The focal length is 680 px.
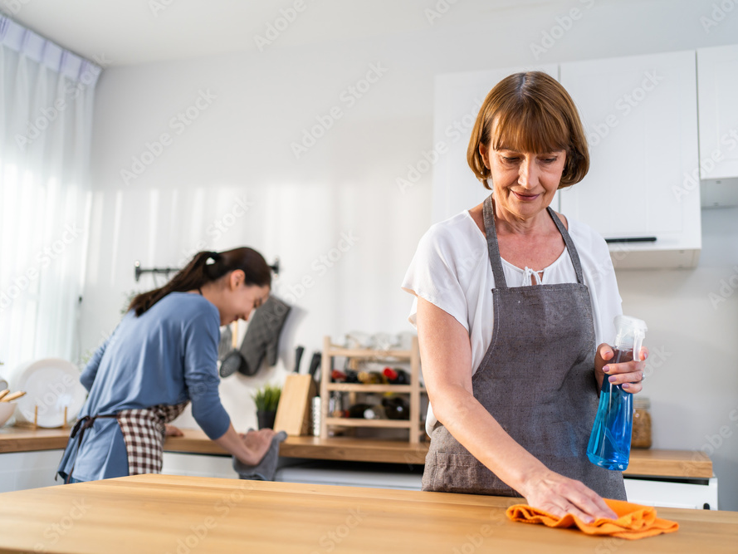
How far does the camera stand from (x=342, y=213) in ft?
10.1

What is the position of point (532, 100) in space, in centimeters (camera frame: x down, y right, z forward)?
(-29, 27, 111)

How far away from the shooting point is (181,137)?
3.45 m

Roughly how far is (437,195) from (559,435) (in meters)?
1.56

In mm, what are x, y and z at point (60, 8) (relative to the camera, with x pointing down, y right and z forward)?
(-1196, -1376, 3059)

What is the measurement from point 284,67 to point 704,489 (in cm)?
253

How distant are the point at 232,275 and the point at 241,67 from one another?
5.04ft

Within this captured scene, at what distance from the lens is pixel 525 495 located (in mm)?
856

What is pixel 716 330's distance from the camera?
2527 millimetres

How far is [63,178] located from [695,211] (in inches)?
112

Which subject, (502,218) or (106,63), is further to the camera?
(106,63)

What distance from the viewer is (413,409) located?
8.41 ft

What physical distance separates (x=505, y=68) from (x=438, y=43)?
560mm

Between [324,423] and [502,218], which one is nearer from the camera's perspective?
[502,218]

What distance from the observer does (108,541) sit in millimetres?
713

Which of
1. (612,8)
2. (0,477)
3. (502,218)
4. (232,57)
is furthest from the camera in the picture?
(232,57)

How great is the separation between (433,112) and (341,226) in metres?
0.65

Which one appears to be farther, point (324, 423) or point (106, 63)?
point (106, 63)

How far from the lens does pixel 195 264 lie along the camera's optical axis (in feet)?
7.27

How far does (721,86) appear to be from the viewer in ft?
7.58

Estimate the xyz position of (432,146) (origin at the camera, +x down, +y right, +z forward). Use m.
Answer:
(-0.57, 0.28, 2.98)

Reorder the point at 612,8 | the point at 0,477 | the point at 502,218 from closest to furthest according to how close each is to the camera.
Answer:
the point at 502,218, the point at 0,477, the point at 612,8

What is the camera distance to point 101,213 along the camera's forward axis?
3538 millimetres
